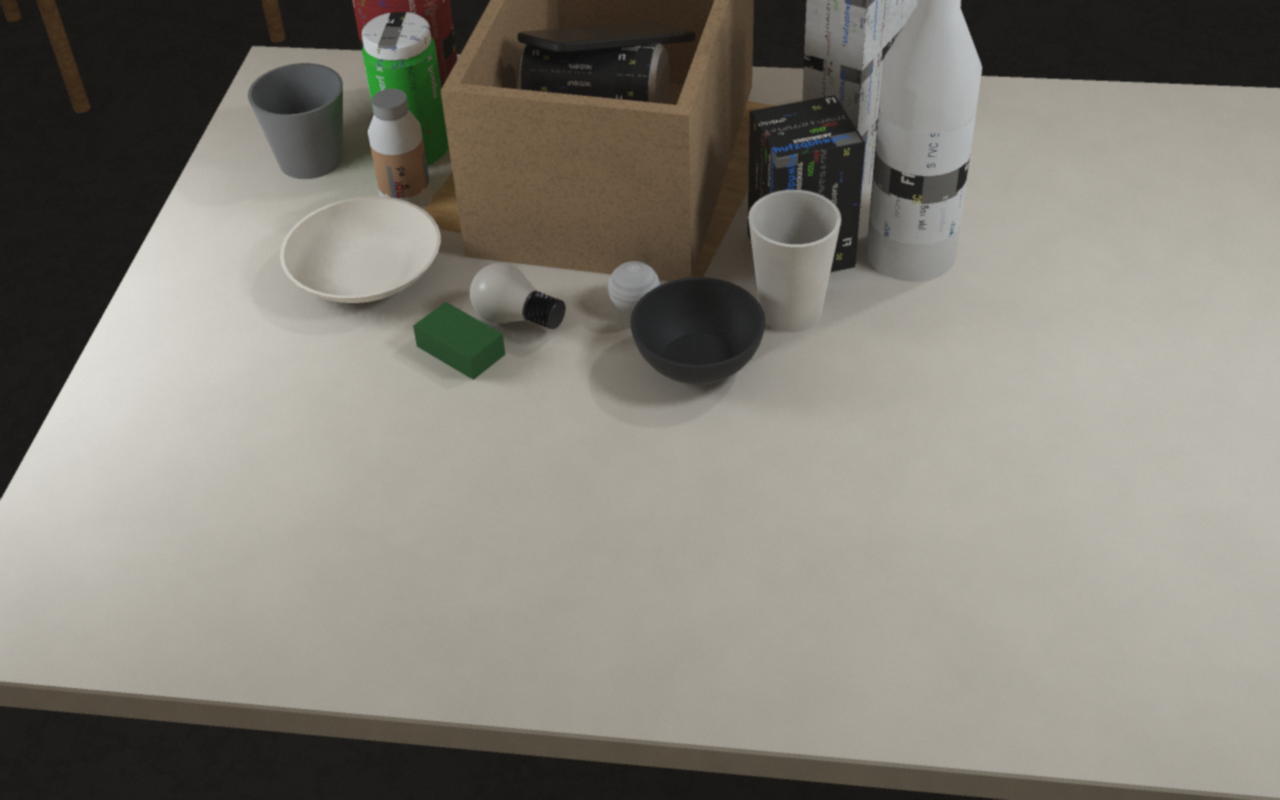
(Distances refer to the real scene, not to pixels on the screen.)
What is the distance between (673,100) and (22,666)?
0.79m

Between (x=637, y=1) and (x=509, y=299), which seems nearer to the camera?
(x=509, y=299)

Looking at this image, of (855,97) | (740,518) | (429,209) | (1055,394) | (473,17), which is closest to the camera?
(740,518)

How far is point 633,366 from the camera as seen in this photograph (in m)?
1.25

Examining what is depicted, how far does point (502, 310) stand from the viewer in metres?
1.26

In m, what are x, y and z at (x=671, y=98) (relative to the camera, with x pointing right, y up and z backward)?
(0.030, 0.291, -1.512)

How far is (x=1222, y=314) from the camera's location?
1271 mm

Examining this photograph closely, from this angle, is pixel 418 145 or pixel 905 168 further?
pixel 418 145

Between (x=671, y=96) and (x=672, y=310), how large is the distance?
1.090 ft

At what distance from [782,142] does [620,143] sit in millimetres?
128

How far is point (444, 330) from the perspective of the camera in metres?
1.26

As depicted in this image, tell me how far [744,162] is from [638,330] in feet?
0.91

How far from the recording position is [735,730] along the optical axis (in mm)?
1007

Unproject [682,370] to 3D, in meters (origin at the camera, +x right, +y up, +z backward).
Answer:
(0.032, 0.022, -1.192)

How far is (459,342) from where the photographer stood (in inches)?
49.03

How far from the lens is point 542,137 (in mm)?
1247

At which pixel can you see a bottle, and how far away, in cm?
(398, 149), 135.8 cm

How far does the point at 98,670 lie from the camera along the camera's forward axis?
3.473 ft

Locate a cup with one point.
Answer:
(791,266)
